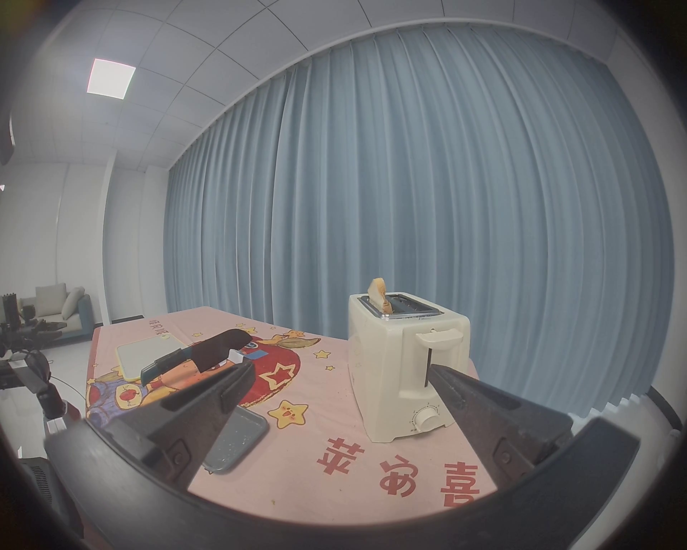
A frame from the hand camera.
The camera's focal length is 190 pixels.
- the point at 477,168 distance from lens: 61 cm
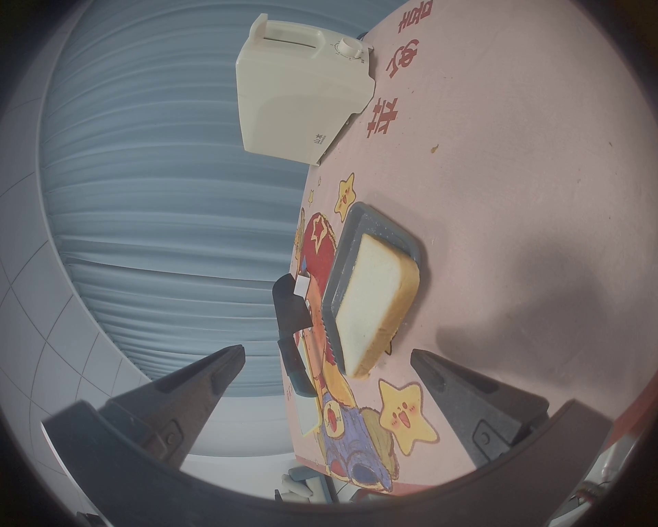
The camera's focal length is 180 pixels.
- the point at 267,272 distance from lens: 114 cm
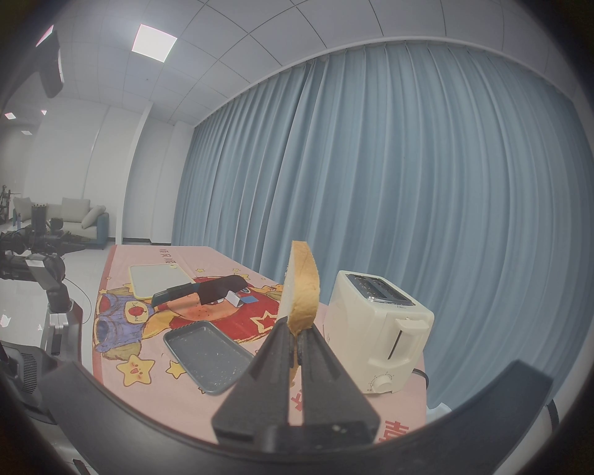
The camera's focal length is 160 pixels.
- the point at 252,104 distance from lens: 159 cm
